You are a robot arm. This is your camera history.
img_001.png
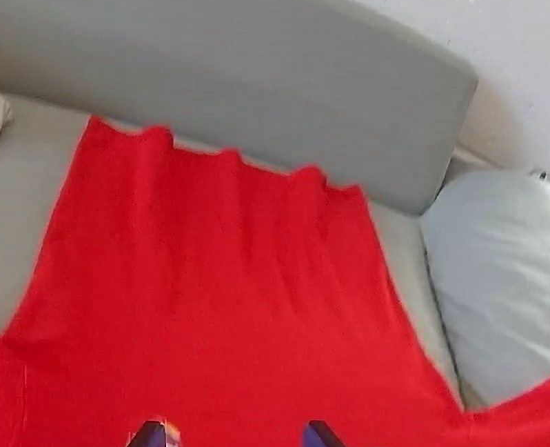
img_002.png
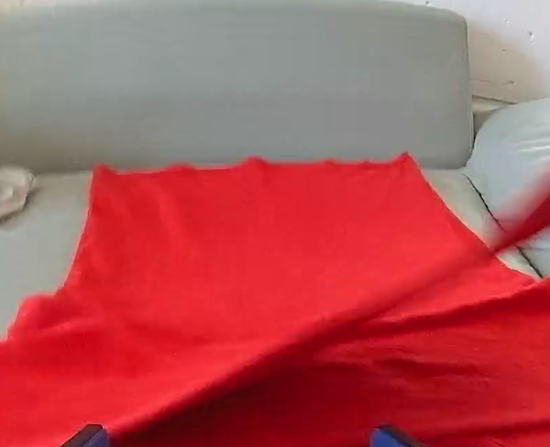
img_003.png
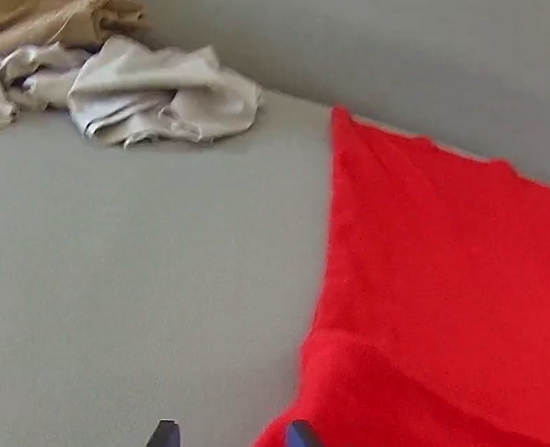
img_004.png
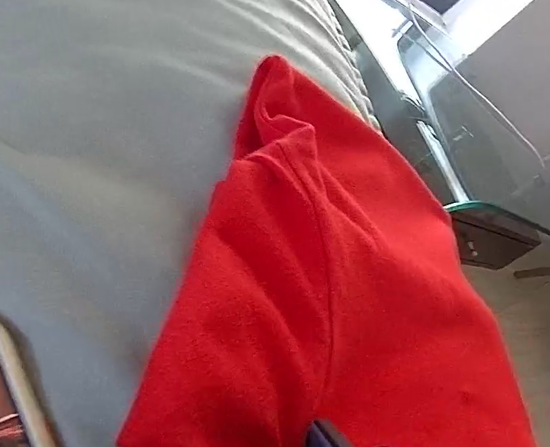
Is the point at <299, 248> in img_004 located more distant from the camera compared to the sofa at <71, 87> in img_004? nope
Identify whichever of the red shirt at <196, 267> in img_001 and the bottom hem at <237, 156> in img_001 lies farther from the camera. bottom hem
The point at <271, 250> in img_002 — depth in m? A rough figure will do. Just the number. 0.44
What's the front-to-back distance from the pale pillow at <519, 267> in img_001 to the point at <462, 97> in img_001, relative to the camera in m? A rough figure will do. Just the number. 0.13
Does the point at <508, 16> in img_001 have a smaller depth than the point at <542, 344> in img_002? nope
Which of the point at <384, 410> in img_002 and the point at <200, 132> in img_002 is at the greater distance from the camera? point at <200, 132> in img_002
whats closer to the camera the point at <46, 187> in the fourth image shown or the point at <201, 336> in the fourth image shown point at <201, 336> in the fourth image shown
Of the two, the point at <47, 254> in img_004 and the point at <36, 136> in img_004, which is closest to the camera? point at <47, 254> in img_004
